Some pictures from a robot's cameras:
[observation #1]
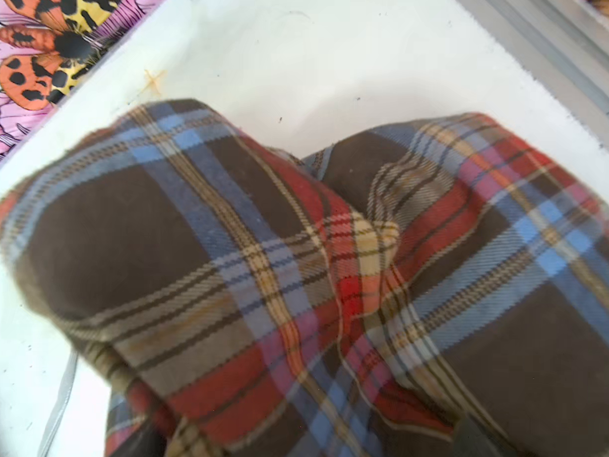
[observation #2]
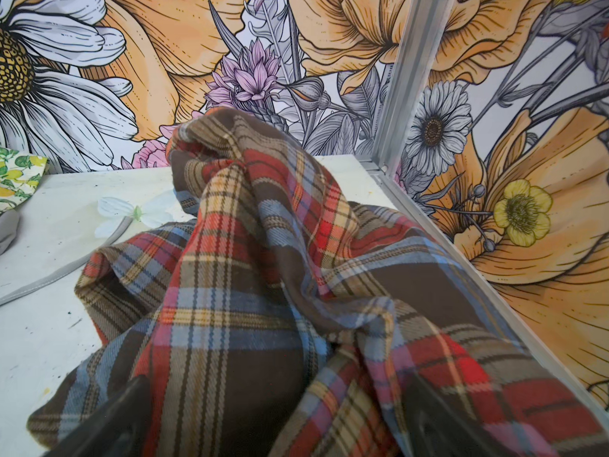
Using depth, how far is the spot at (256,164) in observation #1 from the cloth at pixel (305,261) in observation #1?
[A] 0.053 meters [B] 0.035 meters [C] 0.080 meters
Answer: [B] 0.035 meters
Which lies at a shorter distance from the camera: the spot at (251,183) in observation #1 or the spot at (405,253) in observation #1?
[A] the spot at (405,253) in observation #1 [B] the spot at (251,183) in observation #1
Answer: [B] the spot at (251,183) in observation #1
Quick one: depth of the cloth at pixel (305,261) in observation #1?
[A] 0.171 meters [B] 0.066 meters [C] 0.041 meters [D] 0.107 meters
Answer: [D] 0.107 meters
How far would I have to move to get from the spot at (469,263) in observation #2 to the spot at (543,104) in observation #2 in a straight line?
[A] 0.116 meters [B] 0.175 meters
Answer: [B] 0.175 meters
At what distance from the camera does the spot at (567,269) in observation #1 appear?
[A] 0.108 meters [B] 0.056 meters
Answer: [A] 0.108 meters
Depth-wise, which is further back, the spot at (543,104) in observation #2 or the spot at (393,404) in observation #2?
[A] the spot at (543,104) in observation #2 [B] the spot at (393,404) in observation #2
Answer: [A] the spot at (543,104) in observation #2
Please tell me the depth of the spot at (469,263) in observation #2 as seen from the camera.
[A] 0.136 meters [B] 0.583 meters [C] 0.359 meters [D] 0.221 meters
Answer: [C] 0.359 meters
